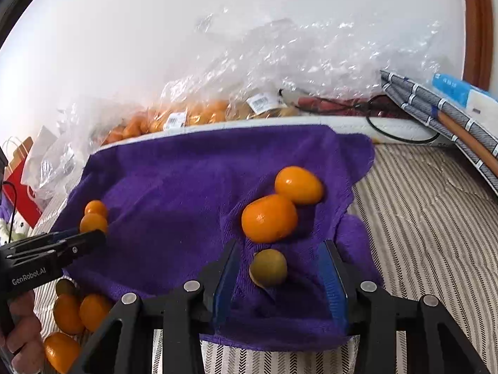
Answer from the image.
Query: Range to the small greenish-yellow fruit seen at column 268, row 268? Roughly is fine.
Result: 126 millimeters.
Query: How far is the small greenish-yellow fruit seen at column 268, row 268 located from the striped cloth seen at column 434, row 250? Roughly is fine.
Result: 138 millimeters.
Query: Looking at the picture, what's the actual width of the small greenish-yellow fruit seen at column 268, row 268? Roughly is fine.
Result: 24 millimeters.
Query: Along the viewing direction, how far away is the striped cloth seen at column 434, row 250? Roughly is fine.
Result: 143 millimeters.
